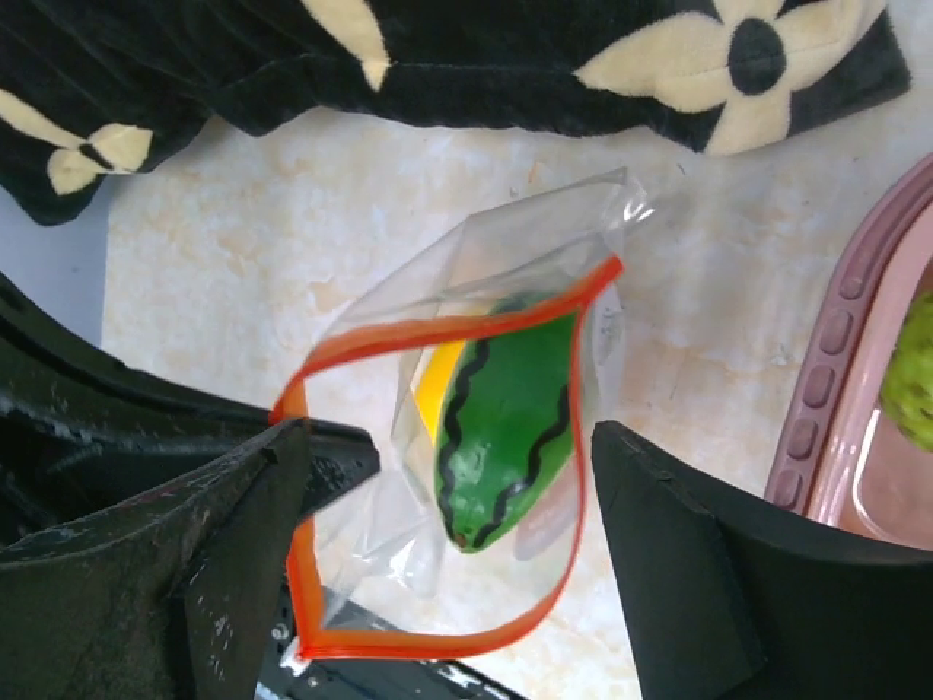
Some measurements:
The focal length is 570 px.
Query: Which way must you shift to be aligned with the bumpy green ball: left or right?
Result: right
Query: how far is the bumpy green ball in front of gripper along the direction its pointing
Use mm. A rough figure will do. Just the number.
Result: 51
